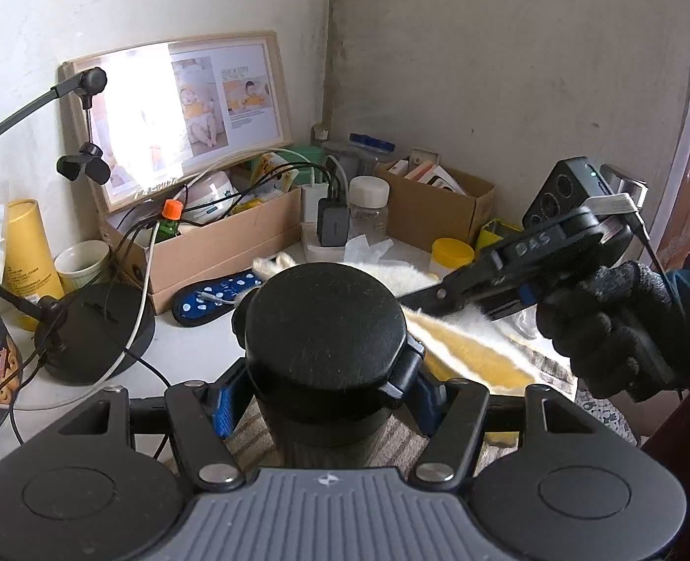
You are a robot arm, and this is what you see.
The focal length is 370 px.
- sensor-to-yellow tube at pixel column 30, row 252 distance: 32 cm.
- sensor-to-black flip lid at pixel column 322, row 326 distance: 11 cm.
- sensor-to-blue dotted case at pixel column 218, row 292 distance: 46 cm.
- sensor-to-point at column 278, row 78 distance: 59 cm.
